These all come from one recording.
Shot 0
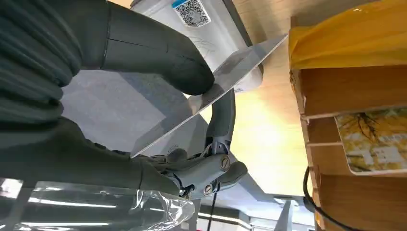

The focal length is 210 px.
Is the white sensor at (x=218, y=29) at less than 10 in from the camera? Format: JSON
{"value": true}

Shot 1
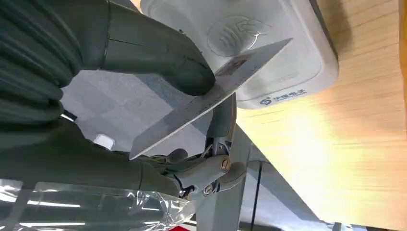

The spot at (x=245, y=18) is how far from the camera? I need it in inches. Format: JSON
{"value_in": 4.5}

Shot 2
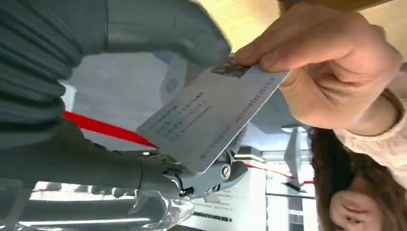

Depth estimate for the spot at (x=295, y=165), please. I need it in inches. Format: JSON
{"value_in": 122.1}

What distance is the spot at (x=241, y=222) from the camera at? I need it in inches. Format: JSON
{"value_in": 167.5}

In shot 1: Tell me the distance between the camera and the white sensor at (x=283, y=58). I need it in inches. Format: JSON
{"value_in": 5.0}

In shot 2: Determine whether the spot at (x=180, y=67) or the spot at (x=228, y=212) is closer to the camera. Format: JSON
{"value": "spot at (x=180, y=67)"}

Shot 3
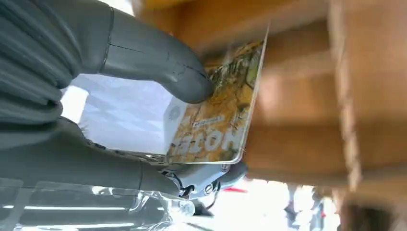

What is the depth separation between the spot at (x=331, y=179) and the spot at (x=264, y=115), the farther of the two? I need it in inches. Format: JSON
{"value_in": 1.7}

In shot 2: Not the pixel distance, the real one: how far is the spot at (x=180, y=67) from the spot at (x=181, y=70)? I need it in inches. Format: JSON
{"value_in": 1.2}

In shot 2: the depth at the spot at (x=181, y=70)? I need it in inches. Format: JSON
{"value_in": 46.4}

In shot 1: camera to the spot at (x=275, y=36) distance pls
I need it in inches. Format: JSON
{"value_in": 4.6}

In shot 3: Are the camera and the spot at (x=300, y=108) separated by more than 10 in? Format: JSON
{"value": false}

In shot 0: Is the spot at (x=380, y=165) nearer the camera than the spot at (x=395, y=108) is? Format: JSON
{"value": true}

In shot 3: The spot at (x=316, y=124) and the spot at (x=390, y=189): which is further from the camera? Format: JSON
{"value": "spot at (x=316, y=124)"}

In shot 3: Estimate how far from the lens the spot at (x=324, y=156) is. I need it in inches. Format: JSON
{"value_in": 7.5}

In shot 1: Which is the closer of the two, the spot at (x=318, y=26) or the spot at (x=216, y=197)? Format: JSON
{"value": "spot at (x=318, y=26)"}

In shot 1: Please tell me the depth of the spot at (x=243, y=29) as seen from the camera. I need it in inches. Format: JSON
{"value_in": 4.8}

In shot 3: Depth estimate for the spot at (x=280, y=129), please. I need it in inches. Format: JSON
{"value_in": 8.8}

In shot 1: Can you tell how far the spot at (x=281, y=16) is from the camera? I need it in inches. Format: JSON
{"value_in": 4.2}

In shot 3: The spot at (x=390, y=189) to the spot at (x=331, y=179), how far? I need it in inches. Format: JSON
{"value_in": 1.5}

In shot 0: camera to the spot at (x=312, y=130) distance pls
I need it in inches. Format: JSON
{"value_in": 6.4}

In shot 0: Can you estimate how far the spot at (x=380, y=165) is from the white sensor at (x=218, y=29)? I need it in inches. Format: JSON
{"value_in": 5.3}

